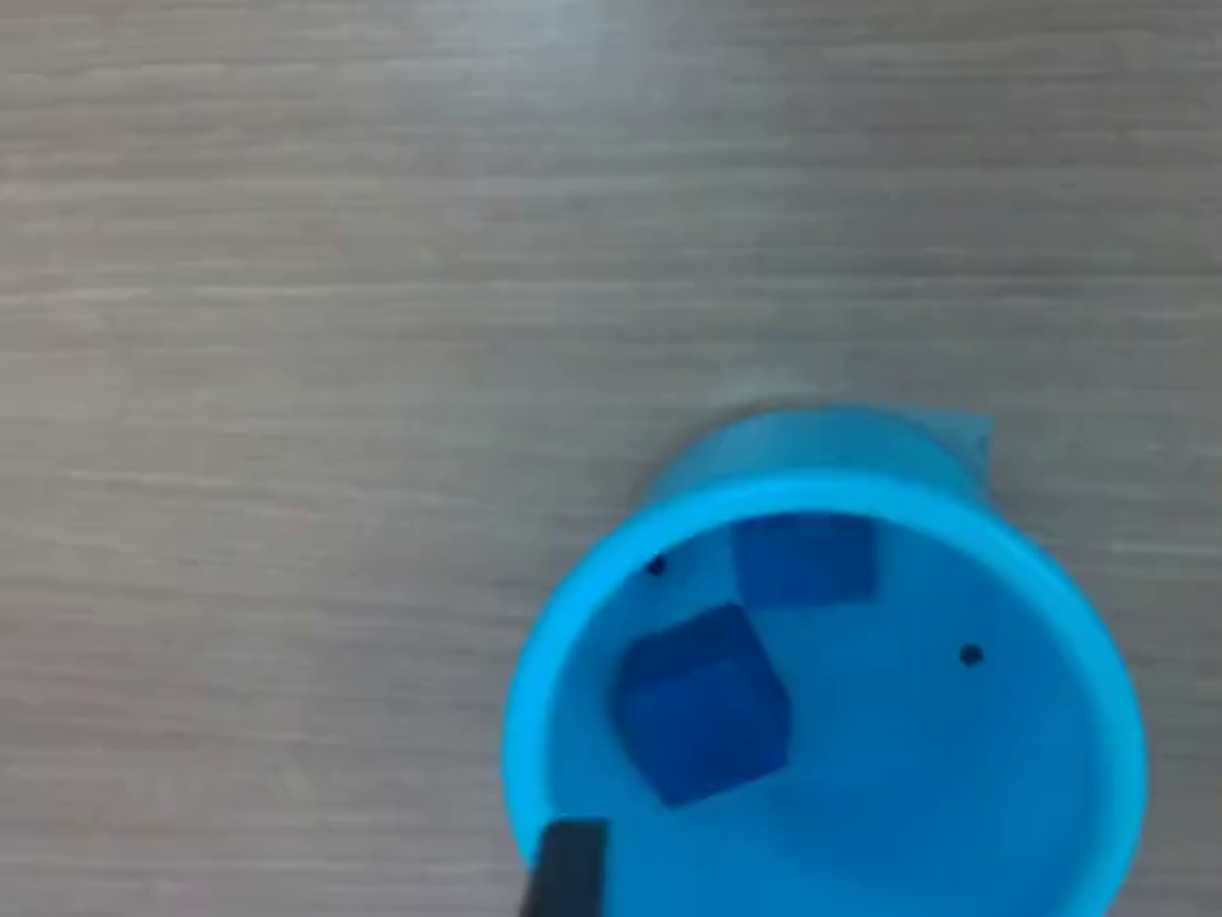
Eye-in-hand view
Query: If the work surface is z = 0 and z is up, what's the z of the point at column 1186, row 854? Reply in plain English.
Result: Measured up from the work surface, the point at column 1186, row 854 is at 0 millimetres.
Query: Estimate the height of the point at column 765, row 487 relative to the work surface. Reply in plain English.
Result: Measured up from the work surface, the point at column 765, row 487 is at 73 millimetres.
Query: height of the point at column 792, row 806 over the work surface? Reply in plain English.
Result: Measured up from the work surface, the point at column 792, row 806 is at 16 millimetres.
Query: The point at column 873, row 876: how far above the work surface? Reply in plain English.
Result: Relative to the work surface, the height of the point at column 873, row 876 is 40 millimetres.
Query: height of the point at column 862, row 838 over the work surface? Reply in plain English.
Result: Measured up from the work surface, the point at column 862, row 838 is at 27 millimetres.
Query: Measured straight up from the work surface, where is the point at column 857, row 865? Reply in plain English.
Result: Measured up from the work surface, the point at column 857, row 865 is at 35 millimetres.
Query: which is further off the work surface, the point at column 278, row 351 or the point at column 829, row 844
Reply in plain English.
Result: Of the point at column 278, row 351 and the point at column 829, row 844, the point at column 829, row 844 is higher.
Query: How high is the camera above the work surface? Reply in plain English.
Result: The lens's height over the work surface is 259 millimetres.
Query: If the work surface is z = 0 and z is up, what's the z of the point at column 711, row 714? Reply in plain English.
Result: The point at column 711, row 714 is 34 millimetres above the work surface.
